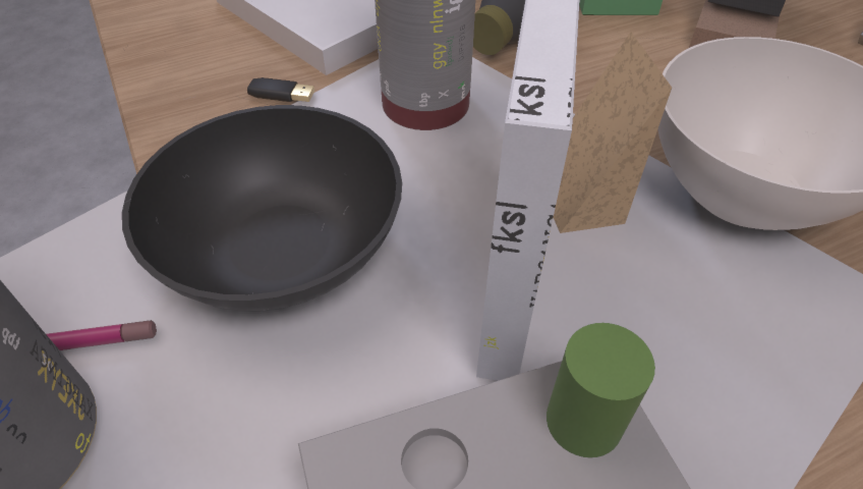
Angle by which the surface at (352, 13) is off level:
0 deg
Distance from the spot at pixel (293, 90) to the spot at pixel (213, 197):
10.9 centimetres
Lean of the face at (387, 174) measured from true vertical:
20 deg
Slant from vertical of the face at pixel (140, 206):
18 deg
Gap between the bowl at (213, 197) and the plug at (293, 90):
6.6 centimetres
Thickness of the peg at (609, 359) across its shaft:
2.7 centimetres
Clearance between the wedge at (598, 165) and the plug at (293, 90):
15.6 centimetres
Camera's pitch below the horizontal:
49 deg
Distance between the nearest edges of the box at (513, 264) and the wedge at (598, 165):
0.9 centimetres
